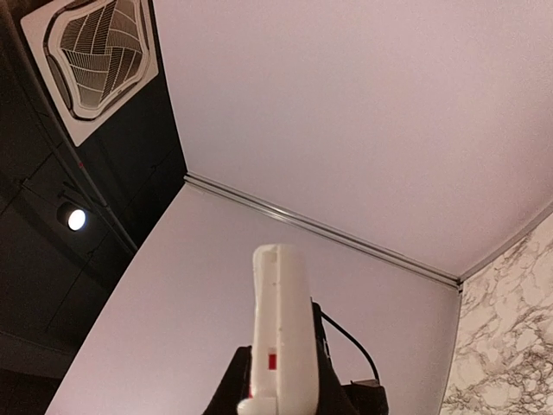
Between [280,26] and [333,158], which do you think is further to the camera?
[333,158]

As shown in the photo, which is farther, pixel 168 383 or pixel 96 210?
pixel 96 210

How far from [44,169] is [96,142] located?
21.65 inches

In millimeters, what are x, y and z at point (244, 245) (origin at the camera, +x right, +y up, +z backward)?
(-75, -116, -869)

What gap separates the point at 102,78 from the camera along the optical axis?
5.076 feet

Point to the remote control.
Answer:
(281, 328)

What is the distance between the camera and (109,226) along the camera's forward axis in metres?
2.791

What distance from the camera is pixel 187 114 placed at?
2.576ft

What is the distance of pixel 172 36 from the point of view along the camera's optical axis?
587 mm

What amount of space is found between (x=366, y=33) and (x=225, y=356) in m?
0.757

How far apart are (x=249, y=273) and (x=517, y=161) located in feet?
2.357

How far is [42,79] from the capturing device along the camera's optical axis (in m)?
1.204

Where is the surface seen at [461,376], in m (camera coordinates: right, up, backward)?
(0.457, -0.406, -0.526)

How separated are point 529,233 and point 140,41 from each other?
7.111ft

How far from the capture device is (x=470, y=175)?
0.533 m

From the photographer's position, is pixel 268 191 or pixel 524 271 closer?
pixel 524 271

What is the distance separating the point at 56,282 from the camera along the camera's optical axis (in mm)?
2465

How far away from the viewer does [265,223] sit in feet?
3.009
